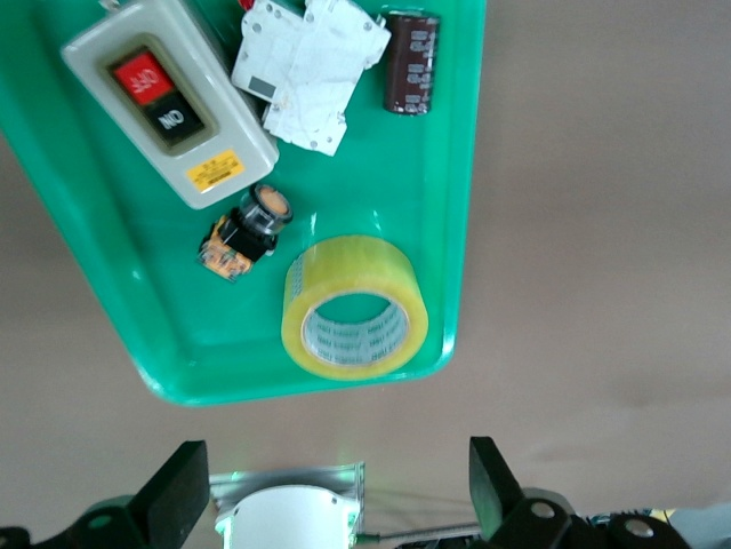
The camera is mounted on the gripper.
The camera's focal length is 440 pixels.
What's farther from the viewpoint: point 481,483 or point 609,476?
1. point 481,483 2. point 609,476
2.
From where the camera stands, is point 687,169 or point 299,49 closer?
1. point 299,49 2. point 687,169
1.
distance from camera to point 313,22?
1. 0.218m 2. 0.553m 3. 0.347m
1.
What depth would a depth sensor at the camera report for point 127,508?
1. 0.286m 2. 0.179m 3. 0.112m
3.
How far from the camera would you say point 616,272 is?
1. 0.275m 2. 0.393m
2.
